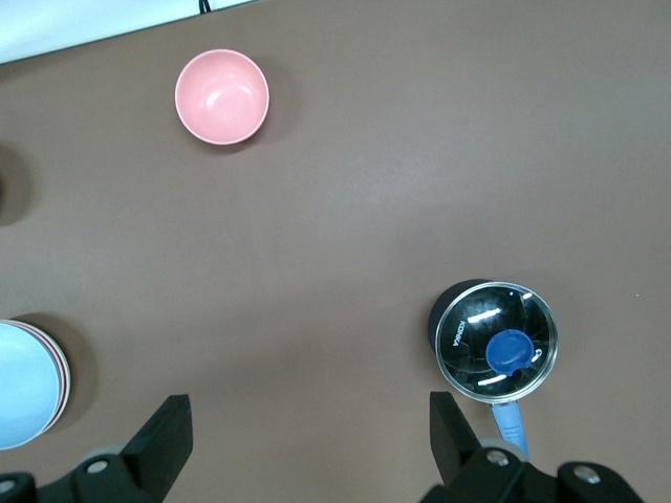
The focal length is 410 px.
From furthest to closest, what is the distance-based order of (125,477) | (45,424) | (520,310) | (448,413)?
(45,424), (520,310), (448,413), (125,477)

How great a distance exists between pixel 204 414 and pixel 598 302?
0.66 metres

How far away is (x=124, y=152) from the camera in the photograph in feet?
2.11

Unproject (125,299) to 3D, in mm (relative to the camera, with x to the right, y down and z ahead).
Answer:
(-344, 75, 653)

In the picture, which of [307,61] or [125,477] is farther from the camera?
[307,61]

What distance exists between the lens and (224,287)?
0.65m

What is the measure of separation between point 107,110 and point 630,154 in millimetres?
827

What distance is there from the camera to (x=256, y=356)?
0.65 meters

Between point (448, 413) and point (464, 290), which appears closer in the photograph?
point (448, 413)

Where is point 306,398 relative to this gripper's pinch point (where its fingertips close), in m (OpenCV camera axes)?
(-0.040, 0.175, 0.490)

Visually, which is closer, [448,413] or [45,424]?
[448,413]

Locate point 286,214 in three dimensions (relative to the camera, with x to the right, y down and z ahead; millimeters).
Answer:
(-81, -61, 641)

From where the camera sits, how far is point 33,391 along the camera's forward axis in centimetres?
64.6

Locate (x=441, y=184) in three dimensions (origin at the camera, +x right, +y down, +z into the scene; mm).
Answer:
(162, -107, 635)

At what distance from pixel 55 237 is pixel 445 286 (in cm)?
63.2

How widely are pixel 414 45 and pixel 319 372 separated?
0.54 m

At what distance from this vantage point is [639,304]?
638mm

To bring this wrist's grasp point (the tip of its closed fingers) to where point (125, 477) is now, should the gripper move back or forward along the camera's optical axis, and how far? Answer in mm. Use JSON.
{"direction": "back", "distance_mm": 64}

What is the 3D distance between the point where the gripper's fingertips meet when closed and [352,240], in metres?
0.49

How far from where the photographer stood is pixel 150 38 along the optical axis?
2.078 ft

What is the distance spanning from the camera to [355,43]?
628 millimetres

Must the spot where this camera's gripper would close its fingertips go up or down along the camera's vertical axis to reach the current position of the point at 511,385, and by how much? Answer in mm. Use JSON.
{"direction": "down", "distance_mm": 129}

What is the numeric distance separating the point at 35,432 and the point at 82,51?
23.68 inches

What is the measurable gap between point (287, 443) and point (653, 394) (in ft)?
1.95

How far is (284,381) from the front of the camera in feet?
2.14

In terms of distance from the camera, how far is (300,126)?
63.5cm

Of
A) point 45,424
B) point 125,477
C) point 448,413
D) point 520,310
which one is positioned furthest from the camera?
point 45,424
